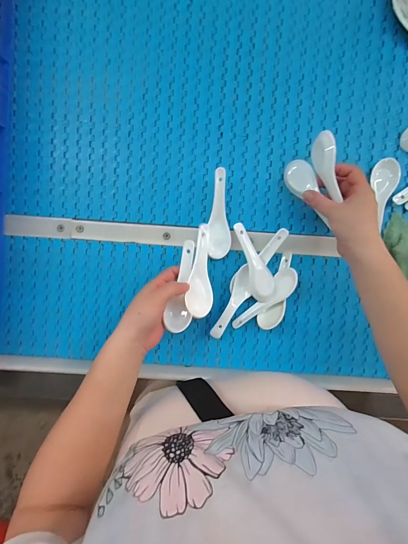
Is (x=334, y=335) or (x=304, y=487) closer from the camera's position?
(x=304, y=487)

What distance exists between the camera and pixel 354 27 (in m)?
0.435

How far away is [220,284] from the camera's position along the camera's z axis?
0.459 meters

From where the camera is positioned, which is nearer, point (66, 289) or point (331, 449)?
point (331, 449)

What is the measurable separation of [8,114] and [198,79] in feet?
0.959

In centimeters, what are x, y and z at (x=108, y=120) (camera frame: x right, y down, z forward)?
(-14.6, -23.1, 44.3)

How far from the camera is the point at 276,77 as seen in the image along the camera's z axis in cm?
43.9

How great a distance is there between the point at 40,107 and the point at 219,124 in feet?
0.896

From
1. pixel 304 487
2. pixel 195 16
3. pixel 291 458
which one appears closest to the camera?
pixel 304 487

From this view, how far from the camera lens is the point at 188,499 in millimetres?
200

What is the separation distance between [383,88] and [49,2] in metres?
0.513

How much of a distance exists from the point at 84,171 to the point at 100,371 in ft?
0.975

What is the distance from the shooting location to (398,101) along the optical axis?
0.440 metres

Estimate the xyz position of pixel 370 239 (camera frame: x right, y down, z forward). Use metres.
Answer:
(0.203, -0.040, 0.356)

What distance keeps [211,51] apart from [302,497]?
1.771 ft

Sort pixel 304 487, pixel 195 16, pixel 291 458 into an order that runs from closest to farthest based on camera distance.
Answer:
pixel 304 487
pixel 291 458
pixel 195 16

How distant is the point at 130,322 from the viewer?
354mm

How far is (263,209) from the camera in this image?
0.453 meters

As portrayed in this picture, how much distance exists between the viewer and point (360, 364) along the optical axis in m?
0.470

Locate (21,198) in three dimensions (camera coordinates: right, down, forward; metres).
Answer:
(-0.282, -0.114, 0.452)

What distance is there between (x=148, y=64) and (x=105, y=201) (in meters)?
0.215

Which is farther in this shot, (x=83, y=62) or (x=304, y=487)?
(x=83, y=62)

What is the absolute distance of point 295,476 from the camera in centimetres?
20.3
